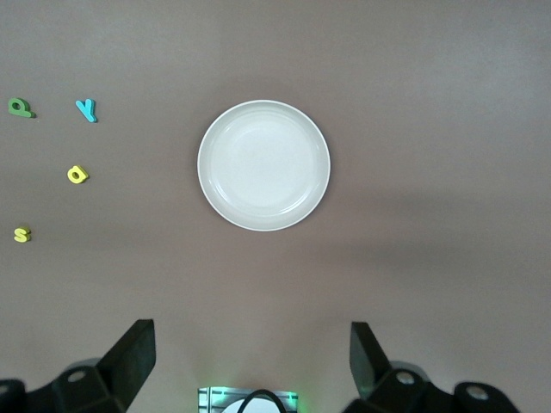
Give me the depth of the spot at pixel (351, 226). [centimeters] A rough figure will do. 55 cm
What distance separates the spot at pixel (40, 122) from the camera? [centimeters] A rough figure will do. 50 cm
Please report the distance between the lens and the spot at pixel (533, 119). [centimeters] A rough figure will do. 50 cm
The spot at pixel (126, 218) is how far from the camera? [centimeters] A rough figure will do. 55 cm
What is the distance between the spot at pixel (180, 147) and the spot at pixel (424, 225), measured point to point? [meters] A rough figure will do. 0.41 m
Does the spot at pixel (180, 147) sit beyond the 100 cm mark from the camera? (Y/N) N
